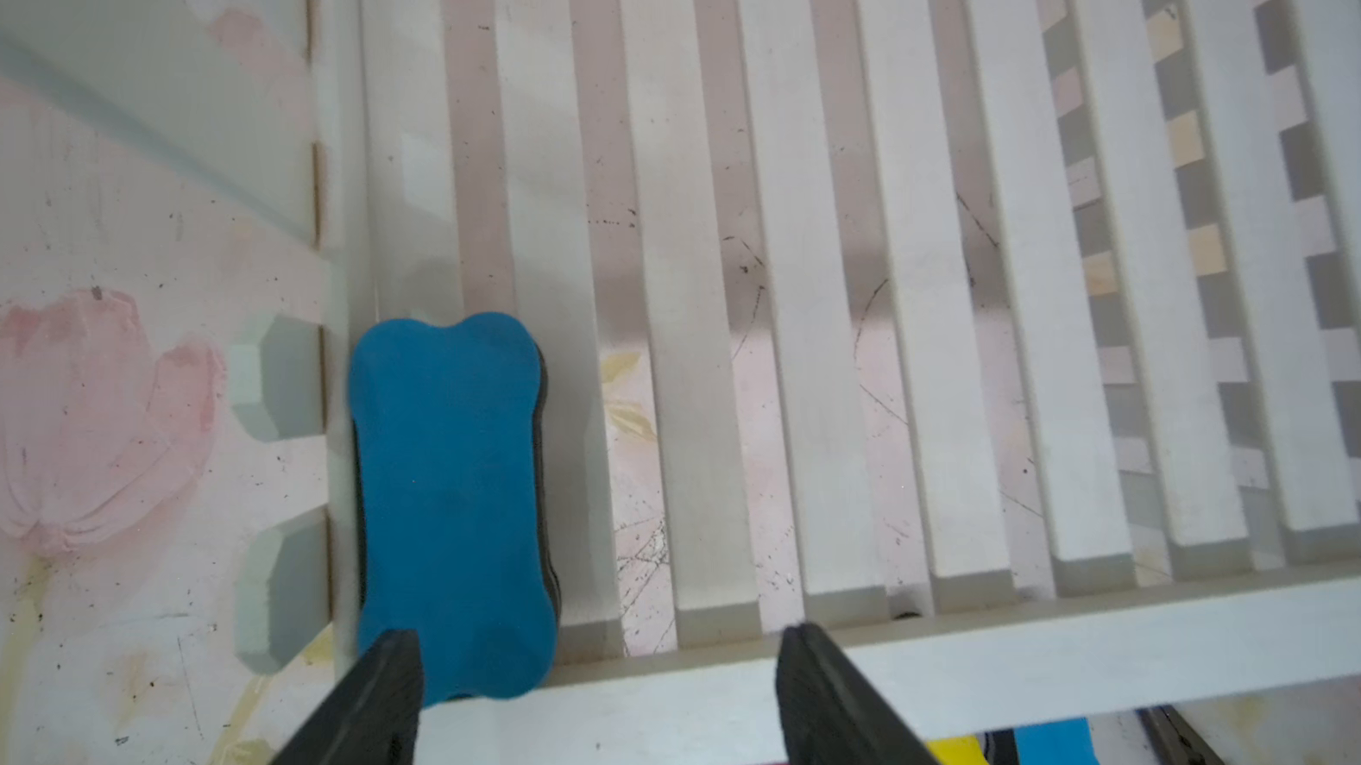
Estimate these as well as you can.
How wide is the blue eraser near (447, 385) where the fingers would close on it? About 0.034 m
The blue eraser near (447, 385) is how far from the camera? About 0.117 m
